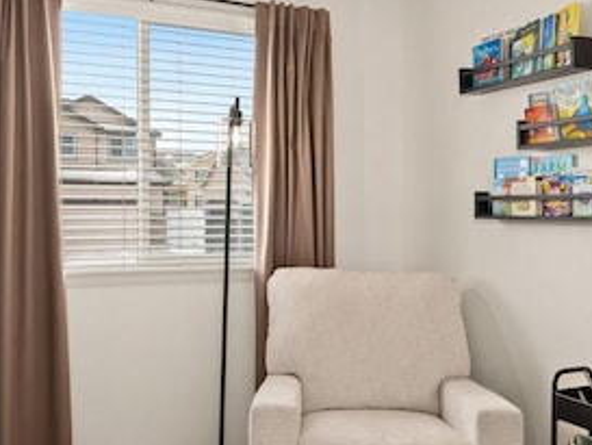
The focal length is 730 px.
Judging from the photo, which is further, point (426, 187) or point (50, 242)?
point (426, 187)

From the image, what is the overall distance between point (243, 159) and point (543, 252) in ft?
4.47

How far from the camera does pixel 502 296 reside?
3.04 metres

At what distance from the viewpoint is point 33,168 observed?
2.80m

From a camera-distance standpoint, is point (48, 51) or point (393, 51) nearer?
point (48, 51)

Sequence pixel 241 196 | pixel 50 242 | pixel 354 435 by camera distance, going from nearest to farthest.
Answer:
pixel 354 435 < pixel 50 242 < pixel 241 196

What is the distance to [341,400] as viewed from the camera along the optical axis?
2767 mm

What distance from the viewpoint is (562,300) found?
8.95 ft

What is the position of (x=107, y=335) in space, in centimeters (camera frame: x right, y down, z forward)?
(-79, 47, 306)

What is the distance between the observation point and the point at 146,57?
10.4 ft

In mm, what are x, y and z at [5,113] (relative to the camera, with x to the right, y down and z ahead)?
(-1091, -407, 2730)

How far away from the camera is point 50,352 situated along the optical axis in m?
2.85

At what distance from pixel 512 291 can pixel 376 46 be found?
1372mm

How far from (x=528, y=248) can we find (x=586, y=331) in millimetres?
418

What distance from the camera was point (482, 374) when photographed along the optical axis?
3.18 m

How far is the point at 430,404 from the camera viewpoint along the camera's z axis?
277 centimetres

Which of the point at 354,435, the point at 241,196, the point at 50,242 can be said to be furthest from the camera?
the point at 241,196

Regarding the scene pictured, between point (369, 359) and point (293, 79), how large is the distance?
1.30m

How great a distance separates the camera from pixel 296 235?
3.27m

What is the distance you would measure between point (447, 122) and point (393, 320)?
1026 mm

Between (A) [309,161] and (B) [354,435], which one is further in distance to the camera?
(A) [309,161]

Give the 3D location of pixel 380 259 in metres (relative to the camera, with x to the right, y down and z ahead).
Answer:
(0.41, 0.18, 3.57)

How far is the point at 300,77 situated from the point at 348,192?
23.7 inches
